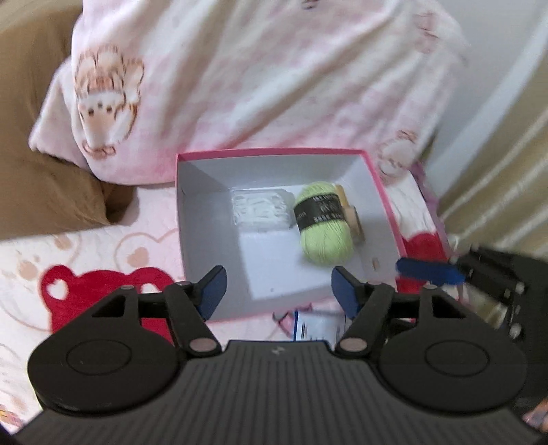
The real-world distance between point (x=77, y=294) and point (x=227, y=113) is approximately 33.8 centimeters.
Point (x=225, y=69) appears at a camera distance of 26.2 centimeters.
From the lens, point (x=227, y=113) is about 30.6 centimeters away.
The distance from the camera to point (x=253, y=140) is 35.0 centimeters.
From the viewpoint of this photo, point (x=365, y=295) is 10.2 centimeters away.
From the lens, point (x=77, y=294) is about 27.6 centimeters away.
